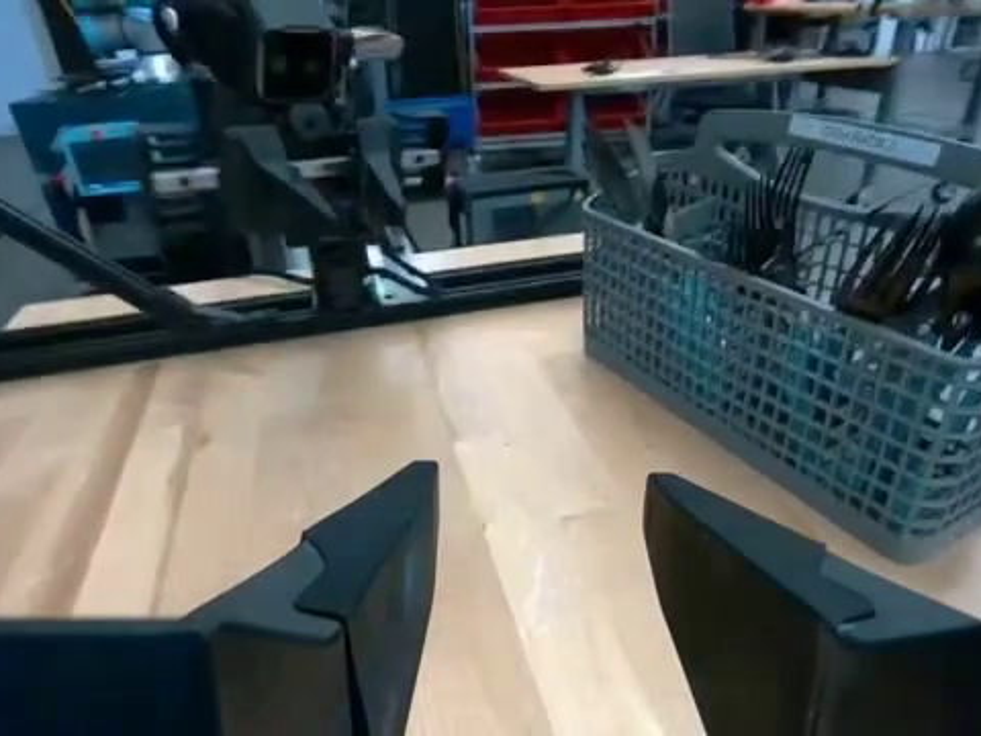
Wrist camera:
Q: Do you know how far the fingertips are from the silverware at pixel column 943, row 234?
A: about 29.8 cm
